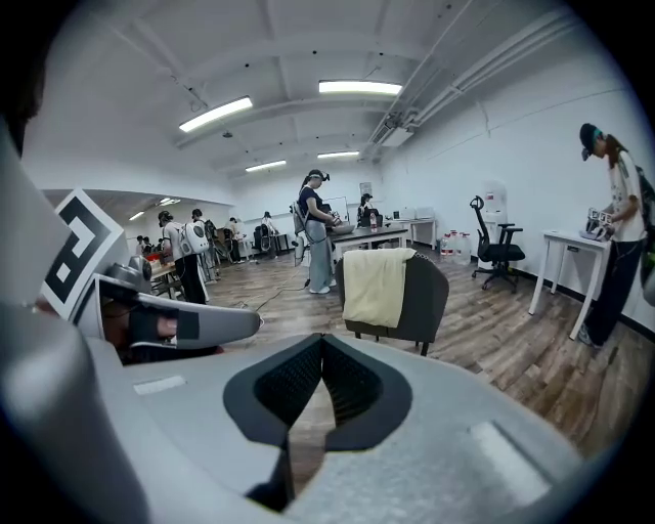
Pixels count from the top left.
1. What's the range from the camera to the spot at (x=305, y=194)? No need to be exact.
160 cm
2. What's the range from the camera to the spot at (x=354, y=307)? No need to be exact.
47 cm
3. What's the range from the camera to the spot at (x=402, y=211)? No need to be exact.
288 cm
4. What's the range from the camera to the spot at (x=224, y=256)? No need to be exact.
499 cm
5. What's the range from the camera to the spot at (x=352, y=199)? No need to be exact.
520 cm
